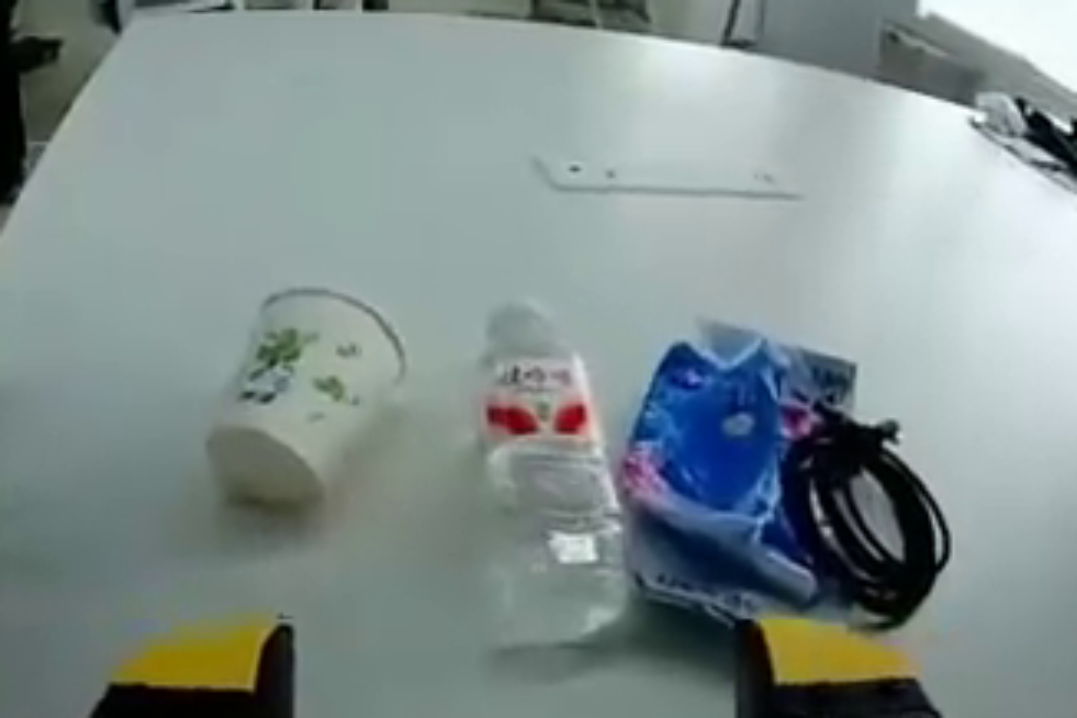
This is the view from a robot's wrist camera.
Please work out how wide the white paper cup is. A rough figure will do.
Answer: 2 inches
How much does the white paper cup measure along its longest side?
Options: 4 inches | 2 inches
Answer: 4 inches
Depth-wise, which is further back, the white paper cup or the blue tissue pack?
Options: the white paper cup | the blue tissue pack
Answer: the blue tissue pack
